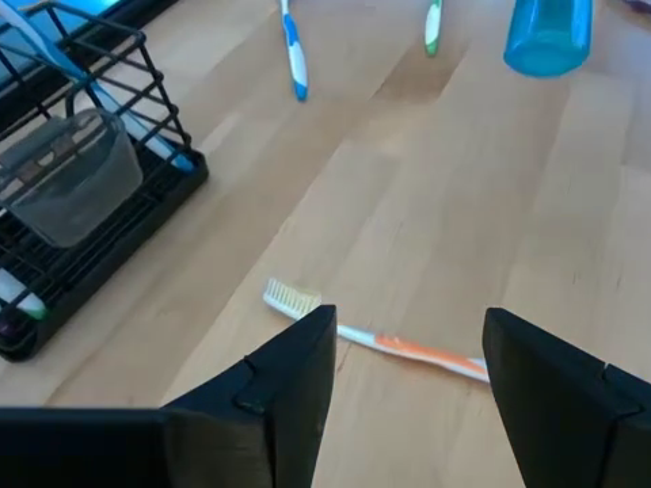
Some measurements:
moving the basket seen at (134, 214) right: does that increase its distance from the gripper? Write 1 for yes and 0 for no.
0

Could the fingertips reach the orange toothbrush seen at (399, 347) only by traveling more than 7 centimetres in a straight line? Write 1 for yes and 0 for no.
1

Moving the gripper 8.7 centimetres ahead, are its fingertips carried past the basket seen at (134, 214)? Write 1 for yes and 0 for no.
0

